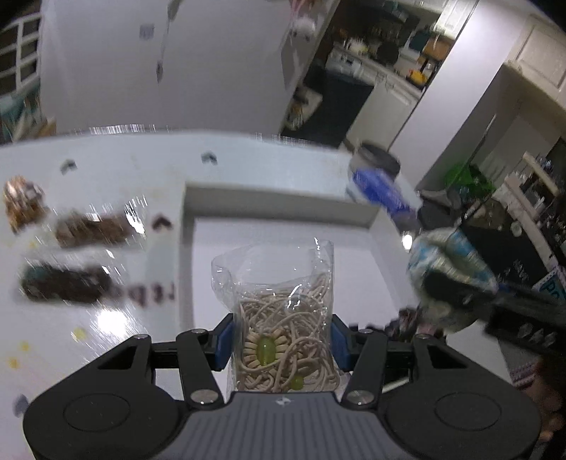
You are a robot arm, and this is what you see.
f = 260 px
| depth reading for point (435, 448) | 0.04 m |
| distance between point (78, 118) and point (175, 266) | 1.09 m |
| point (229, 141) / point (340, 174) distance | 0.25 m |
| depth to point (340, 174) | 0.54 m |
| point (435, 448) ↔ point (338, 119) distance | 1.46 m |
| measured depth of point (338, 119) | 1.24 m |
| point (175, 266) depth | 0.28 m |
| which farther point (353, 144) or point (229, 141) | point (353, 144) |
